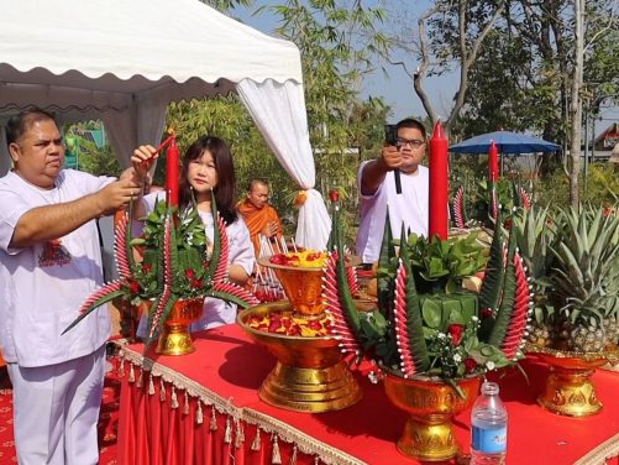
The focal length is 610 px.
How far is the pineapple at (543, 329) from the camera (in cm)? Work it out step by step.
Edges: (541, 304), (541, 350)
Real size ≈ 9.6 cm
Apparent size = 350 − 304 = 46 px
Depth = focal length × real size ÷ apparent size = 610 × 9.6 ÷ 46 = 127.3 cm
